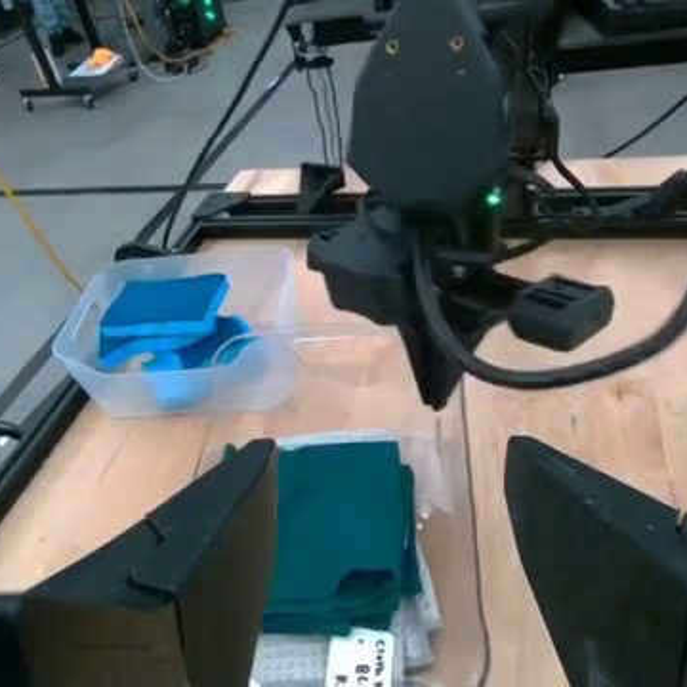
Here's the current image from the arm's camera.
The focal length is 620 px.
**Question:** To aim straight at the dark green cloth at pixel (334, 535), how far up or down in the tool frame should the gripper travel? A rough figure will do. Tell me briefly.
**Answer:** Move 17 centimeters down.

**Question:** Forward distance along the gripper's pointing direction, fingertips to the dark green cloth at pixel (334, 535)? A rough figure will do. Tell me briefly.
**Answer:** Around 21 centimeters to go.

